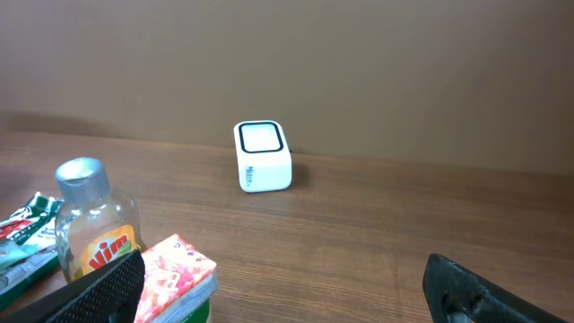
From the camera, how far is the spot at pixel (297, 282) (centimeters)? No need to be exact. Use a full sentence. The distance between the lens and the spot at pixel (297, 282) is 32 centimeters.
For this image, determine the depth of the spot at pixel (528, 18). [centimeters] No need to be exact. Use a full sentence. The spot at pixel (528, 18) sits 46 centimeters from the camera.
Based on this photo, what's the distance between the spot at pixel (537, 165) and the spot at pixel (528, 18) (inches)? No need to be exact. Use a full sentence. Going straight from the spot at pixel (537, 165) to the spot at pixel (528, 18) covers 11 inches.
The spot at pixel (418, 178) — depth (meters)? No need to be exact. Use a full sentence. The spot at pixel (418, 178) appears at a camera distance of 0.54 meters.
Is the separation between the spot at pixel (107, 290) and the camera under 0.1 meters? Yep
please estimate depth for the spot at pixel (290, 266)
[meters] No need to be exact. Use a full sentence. Measured from the camera, the spot at pixel (290, 266) is 0.34 meters away.
